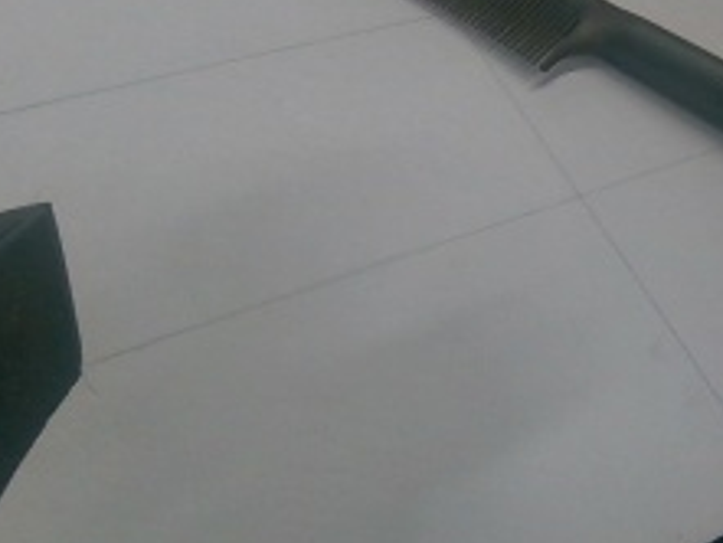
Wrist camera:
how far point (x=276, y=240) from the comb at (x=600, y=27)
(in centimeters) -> My estimate is 14.8 cm.
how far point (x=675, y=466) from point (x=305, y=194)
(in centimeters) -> My estimate is 13.4 cm.
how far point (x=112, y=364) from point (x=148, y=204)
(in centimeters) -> My estimate is 5.3 cm.
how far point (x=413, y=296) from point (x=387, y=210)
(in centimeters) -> My estimate is 3.1 cm.
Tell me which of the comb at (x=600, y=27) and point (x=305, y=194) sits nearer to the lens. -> Point (x=305, y=194) is nearer.
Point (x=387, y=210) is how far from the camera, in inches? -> Looks like 8.9 in.
